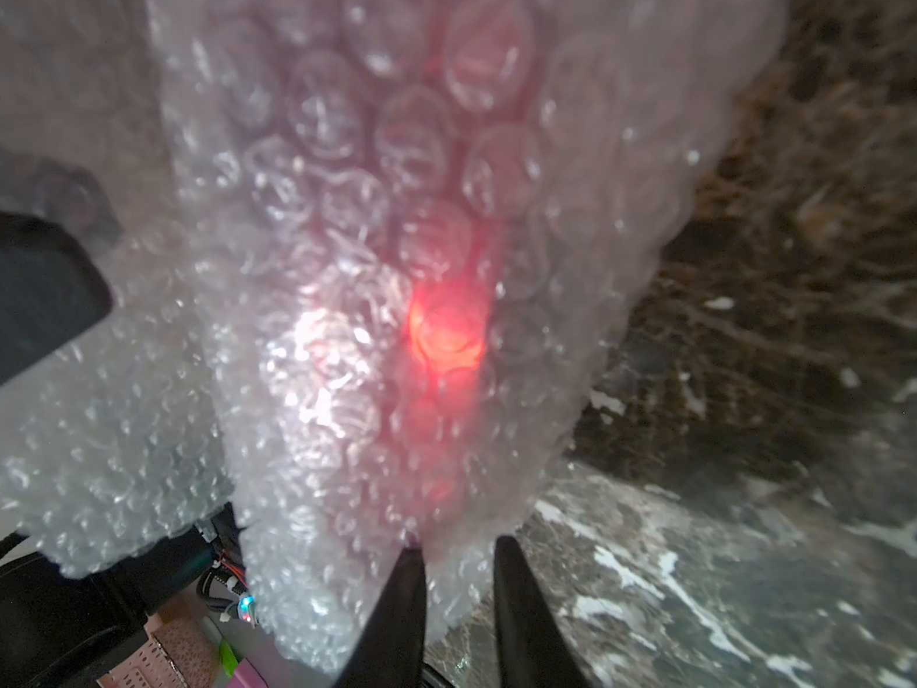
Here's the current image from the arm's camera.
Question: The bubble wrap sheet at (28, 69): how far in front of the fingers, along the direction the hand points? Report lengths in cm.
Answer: The bubble wrap sheet at (28, 69) is 1.6cm ahead.

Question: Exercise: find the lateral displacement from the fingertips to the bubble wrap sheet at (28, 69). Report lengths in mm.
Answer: That's 75mm left.

